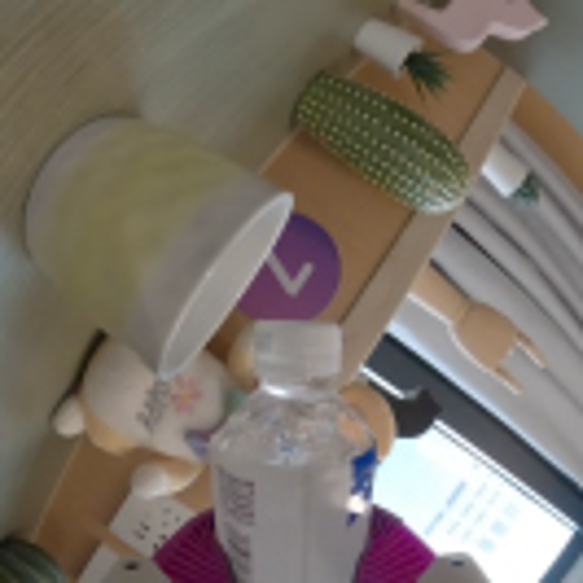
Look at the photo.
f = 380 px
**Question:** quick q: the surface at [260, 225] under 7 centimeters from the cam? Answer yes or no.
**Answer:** no

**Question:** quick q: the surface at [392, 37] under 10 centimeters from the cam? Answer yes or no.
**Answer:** no

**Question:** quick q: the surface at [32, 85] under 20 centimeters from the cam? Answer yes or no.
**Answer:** yes

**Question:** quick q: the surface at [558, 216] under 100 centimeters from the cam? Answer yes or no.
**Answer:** yes

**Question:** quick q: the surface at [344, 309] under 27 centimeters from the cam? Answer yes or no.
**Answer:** no

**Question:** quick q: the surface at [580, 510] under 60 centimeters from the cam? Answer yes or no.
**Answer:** no

